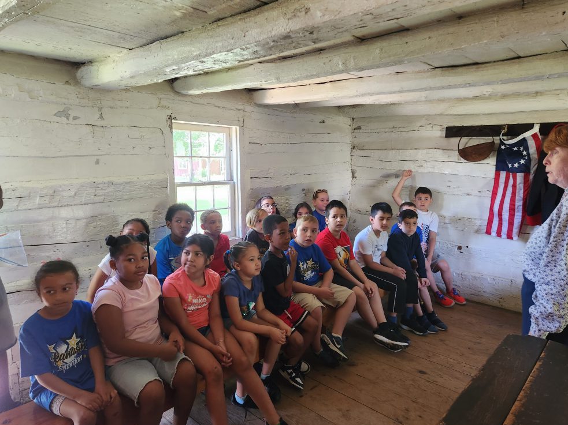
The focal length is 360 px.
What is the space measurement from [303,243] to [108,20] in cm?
193

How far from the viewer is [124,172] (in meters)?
2.84

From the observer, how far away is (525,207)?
154 inches

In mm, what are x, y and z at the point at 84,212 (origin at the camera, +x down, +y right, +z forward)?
(0, -1444, 2632)

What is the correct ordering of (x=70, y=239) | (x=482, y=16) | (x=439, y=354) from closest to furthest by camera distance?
(x=482, y=16), (x=70, y=239), (x=439, y=354)

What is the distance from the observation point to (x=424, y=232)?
424cm

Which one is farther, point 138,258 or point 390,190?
point 390,190

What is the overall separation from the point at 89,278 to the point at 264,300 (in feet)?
4.35

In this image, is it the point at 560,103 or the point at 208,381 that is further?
the point at 560,103

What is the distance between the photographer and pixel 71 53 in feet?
7.25

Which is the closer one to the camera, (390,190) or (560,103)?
(560,103)

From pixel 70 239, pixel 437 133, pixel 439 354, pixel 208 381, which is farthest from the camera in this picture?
pixel 437 133

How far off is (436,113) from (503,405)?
12.3ft

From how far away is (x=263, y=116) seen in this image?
396 cm

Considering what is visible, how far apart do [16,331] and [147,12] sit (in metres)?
2.17

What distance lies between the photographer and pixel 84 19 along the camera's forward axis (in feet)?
5.45

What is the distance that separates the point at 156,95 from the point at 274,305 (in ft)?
6.42

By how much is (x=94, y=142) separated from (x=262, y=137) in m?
1.76

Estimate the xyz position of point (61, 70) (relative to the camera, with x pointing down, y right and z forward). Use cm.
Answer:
(-97, -152, 248)

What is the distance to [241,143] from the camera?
375 centimetres

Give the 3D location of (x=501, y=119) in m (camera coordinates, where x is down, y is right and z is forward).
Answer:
(-1.03, 2.40, 3.97)

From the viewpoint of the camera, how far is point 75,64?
254 cm

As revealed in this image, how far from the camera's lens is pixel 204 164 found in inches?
140
